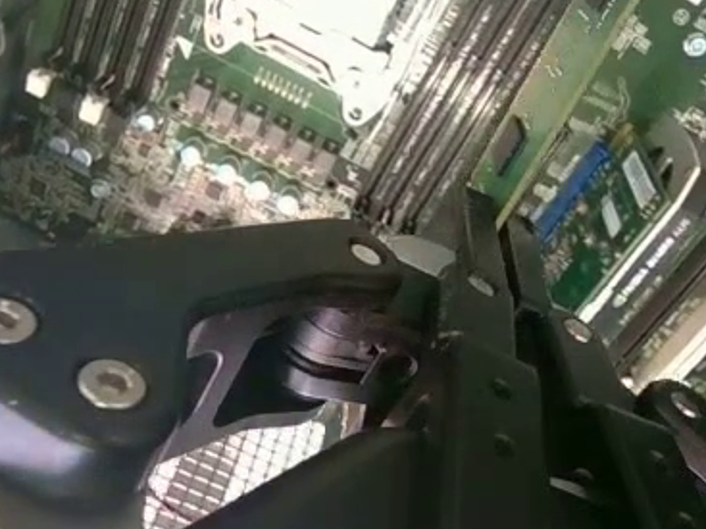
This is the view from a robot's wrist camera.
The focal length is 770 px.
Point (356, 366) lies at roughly 11.7 centimeters from the camera.
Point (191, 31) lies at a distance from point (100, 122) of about 4.7 centimeters.
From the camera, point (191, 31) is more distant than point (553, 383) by 16.6 centimeters.
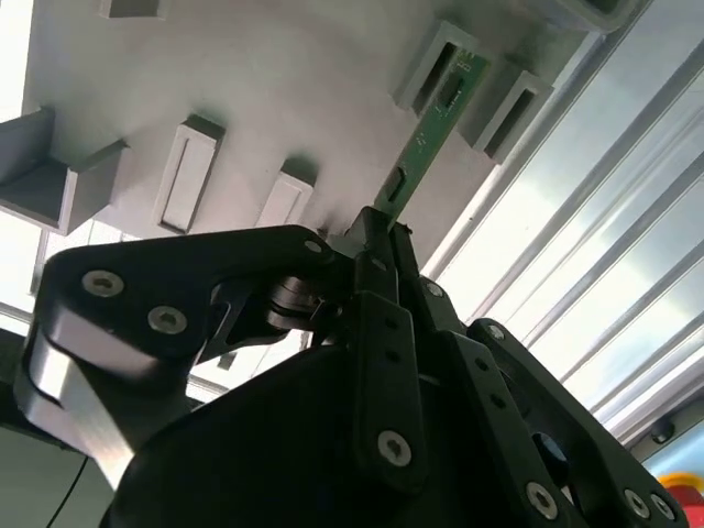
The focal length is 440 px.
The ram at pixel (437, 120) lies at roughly 15.9 centimeters from the camera.
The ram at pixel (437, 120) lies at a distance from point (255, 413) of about 12.7 centimeters.
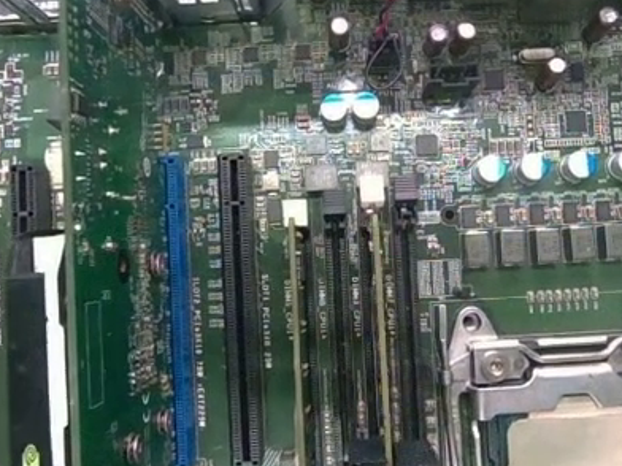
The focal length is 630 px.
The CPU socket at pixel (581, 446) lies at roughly 17.6 centimeters from the camera.
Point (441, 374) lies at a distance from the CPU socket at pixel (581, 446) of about 4.4 centimeters.
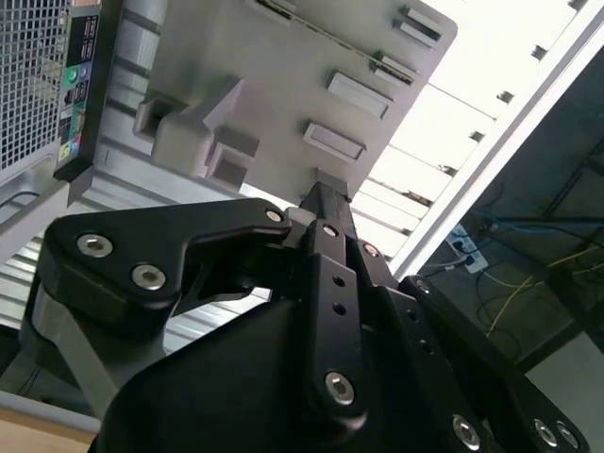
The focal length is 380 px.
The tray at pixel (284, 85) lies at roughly 32.1 centimeters from the camera.
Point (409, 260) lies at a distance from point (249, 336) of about 37.4 centimeters.
